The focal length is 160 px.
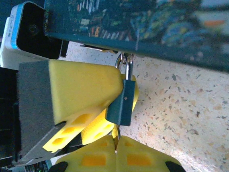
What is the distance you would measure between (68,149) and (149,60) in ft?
0.33

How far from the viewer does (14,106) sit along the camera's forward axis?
0.11 metres

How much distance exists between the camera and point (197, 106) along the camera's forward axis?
9.8 centimetres

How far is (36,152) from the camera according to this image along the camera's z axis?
0.09m

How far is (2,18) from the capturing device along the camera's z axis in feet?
1.72

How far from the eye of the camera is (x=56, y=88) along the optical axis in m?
0.07

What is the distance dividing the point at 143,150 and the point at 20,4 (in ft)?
0.46

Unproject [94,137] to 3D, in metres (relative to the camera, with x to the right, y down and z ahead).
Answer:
(-0.016, 0.040, 0.121)

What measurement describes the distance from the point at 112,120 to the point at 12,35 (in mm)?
109

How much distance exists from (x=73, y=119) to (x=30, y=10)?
0.10m

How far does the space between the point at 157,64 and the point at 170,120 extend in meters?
0.04

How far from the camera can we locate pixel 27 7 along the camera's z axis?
123 mm

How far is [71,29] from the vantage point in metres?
0.09

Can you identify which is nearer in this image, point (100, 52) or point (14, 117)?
point (14, 117)

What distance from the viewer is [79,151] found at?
72 millimetres

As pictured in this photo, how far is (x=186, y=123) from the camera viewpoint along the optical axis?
0.340ft

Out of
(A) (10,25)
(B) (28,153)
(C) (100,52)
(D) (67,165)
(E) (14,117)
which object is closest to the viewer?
(D) (67,165)

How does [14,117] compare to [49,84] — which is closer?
[49,84]

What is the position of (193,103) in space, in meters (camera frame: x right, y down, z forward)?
(0.051, 0.011, 0.100)

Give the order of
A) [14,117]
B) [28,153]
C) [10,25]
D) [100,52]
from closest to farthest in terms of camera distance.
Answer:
[28,153]
[14,117]
[10,25]
[100,52]

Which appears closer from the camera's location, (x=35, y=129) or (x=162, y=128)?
(x=35, y=129)

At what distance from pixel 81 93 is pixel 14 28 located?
0.09 meters

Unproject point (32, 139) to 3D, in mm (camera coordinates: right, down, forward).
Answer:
(-43, 28, 81)
